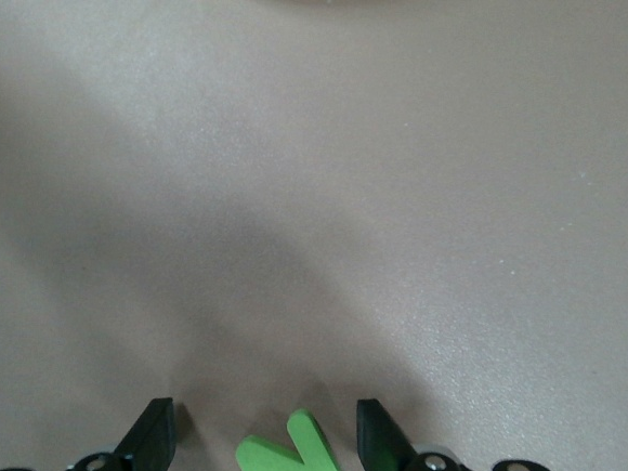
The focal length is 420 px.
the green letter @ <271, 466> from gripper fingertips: 2.2 cm.
